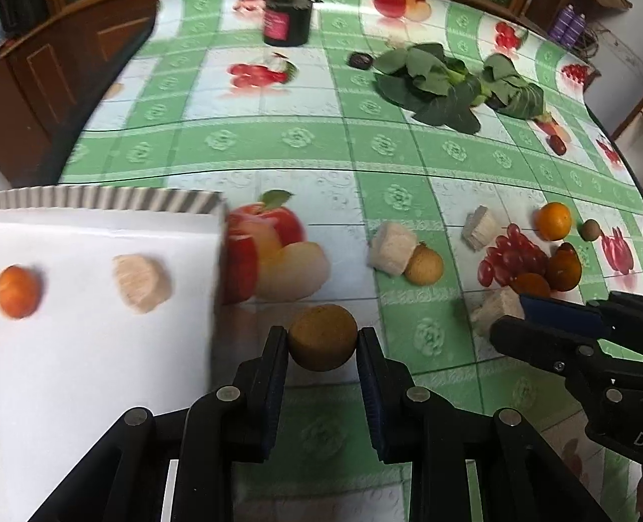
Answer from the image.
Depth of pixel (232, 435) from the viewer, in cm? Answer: 6.7 cm.
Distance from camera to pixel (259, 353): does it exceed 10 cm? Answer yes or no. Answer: Yes.
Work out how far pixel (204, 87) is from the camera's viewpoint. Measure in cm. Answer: 24.5 cm.
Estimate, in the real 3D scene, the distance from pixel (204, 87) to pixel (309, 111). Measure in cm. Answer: 10.8 cm.
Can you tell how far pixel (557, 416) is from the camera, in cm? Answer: 15.3 cm.
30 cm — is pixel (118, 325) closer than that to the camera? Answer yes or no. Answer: Yes.
